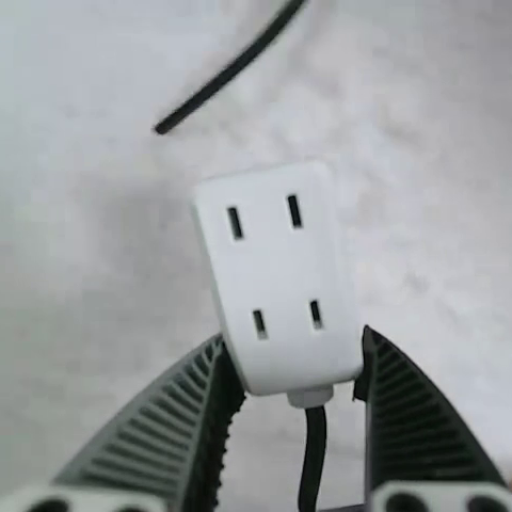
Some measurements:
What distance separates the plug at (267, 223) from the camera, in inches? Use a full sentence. From where the picture was taken, the plug at (267, 223) is about 3.7in away.
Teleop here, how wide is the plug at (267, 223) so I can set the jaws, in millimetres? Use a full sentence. Width-wise, the plug at (267, 223) comes in at 28mm.
